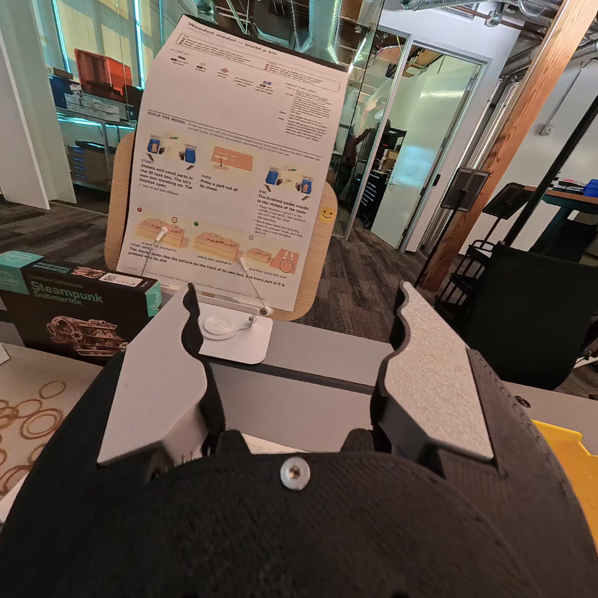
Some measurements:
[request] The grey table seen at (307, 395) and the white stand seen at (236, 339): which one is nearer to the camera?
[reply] grey table
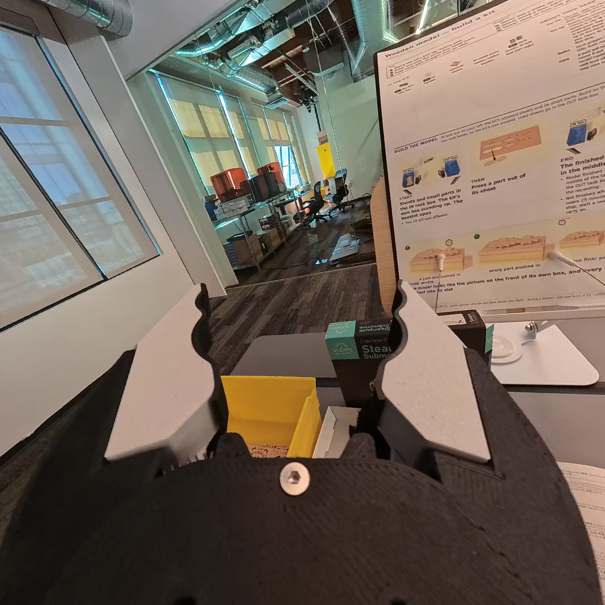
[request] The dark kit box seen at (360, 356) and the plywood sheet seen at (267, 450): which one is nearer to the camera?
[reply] dark kit box
